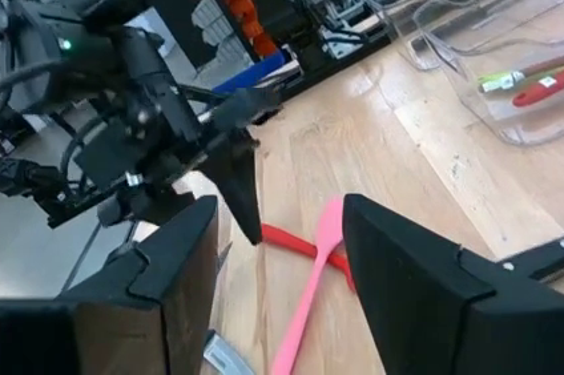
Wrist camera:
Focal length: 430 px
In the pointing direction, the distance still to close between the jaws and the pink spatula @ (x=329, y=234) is 24.6 centimeters.
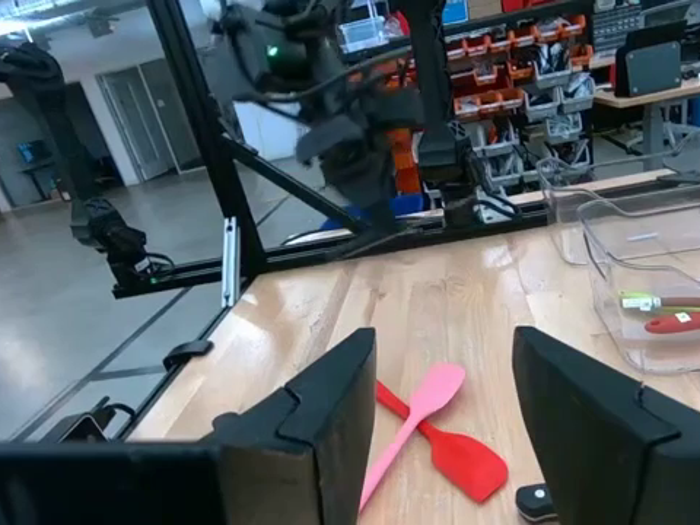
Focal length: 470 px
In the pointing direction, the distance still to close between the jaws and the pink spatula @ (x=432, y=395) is 24.9 centimeters.
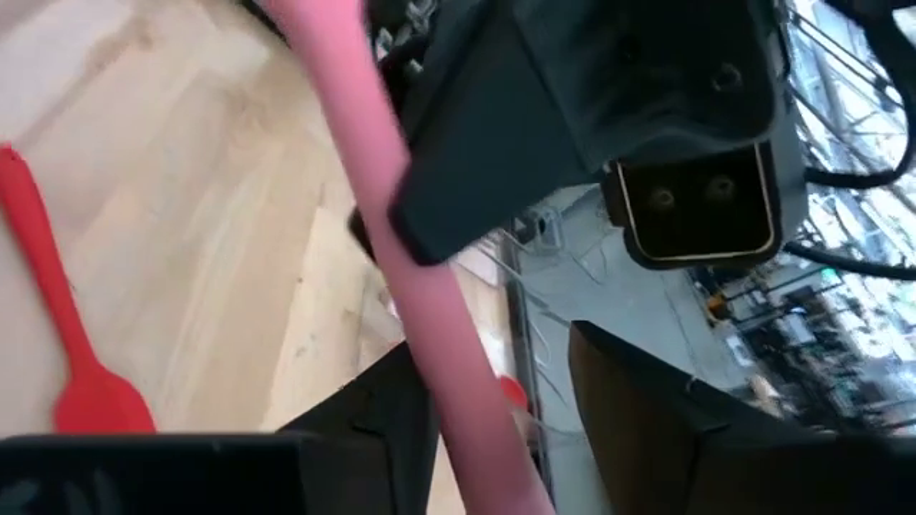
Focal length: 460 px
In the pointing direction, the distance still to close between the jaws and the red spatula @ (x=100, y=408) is 10.2 centimeters.
